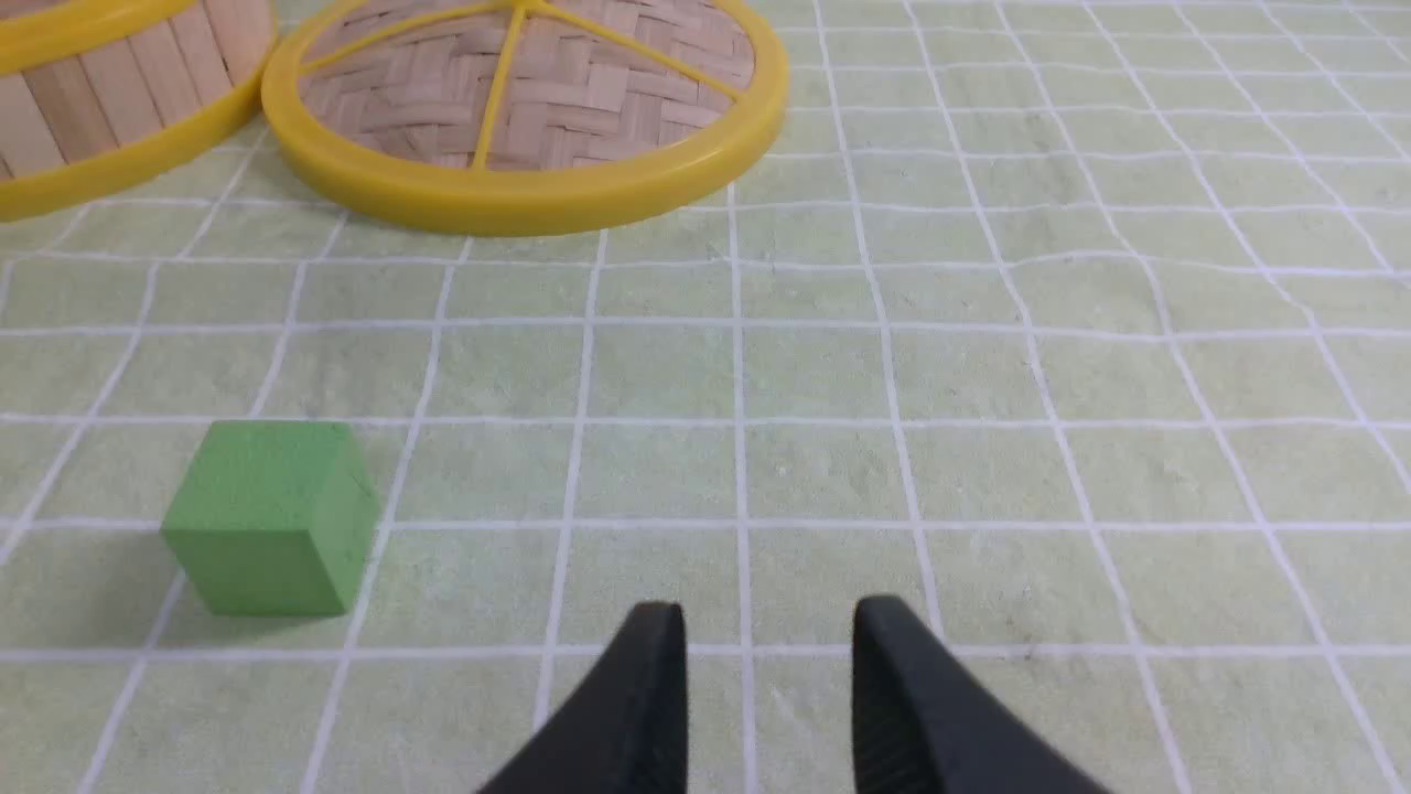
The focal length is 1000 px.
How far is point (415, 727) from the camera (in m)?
0.227
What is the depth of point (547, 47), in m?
0.404
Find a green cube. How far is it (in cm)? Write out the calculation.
Location: (271, 516)
Edges: (164, 518), (376, 518)
Apparent size = 376 - 164 = 212 px
Real size ≈ 5.0 cm
Distance = focal length · real size / apparent size = 1000 · 5.0 / 212 = 23.6 cm
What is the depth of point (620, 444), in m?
0.291
